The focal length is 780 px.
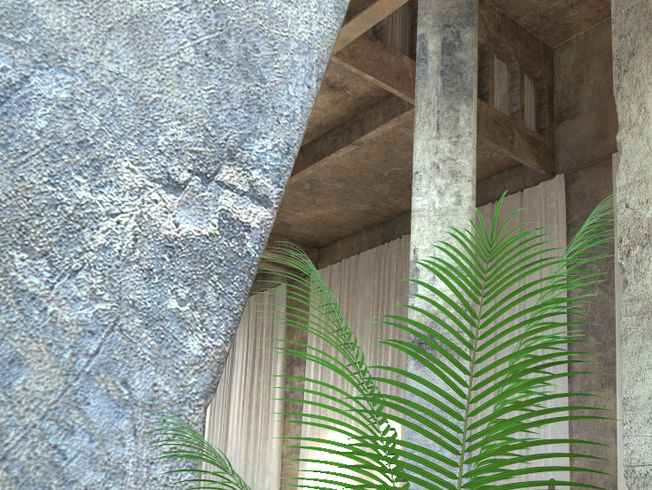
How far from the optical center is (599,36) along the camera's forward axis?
15.8m

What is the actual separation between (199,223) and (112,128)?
215 millimetres

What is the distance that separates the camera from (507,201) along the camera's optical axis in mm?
16090

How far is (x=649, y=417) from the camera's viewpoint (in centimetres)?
360

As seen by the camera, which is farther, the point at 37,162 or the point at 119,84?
the point at 119,84

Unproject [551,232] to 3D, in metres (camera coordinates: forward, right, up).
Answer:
(15.00, 4.22, 0.22)

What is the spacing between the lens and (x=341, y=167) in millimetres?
16845

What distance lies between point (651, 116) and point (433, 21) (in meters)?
1.27

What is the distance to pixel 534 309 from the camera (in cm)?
60

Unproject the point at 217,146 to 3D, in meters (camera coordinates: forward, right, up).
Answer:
(1.50, -0.20, 0.18)

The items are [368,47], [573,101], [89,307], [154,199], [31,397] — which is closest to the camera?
[31,397]

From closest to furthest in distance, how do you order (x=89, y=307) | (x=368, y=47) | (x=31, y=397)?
1. (x=31, y=397)
2. (x=89, y=307)
3. (x=368, y=47)

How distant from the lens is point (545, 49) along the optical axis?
16407 millimetres

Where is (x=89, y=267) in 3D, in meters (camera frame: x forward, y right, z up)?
(1.27, -0.38, -0.04)

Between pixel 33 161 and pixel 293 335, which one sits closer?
pixel 33 161

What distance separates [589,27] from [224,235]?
15.9 meters

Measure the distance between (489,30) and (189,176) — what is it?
14.7 meters

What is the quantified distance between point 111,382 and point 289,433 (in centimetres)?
1919

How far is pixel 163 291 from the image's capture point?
134cm

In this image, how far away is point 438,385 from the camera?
149 inches

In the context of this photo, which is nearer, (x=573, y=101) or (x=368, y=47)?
(x=368, y=47)

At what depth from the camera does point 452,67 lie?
14.6 feet

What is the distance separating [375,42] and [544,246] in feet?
16.3
